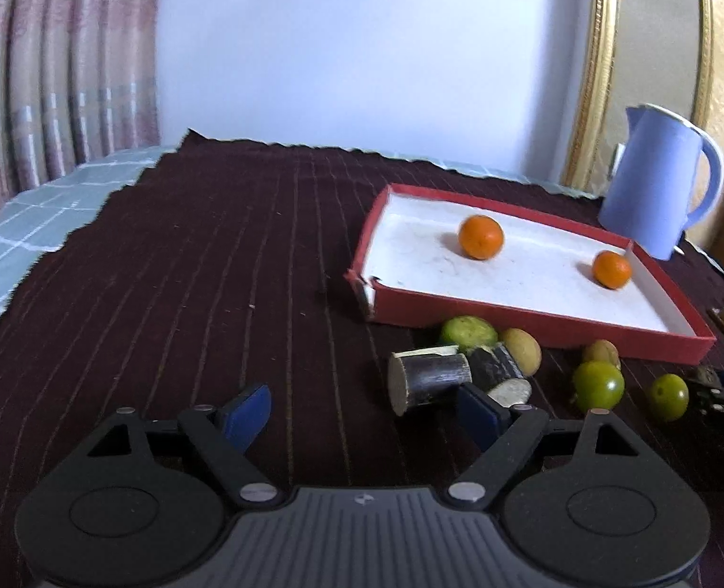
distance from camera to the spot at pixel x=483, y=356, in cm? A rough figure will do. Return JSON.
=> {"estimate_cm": 17}
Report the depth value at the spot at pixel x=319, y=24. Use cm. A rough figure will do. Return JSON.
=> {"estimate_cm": 72}
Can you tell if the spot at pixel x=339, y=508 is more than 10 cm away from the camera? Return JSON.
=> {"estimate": false}
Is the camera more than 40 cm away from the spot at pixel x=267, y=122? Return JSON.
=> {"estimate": true}
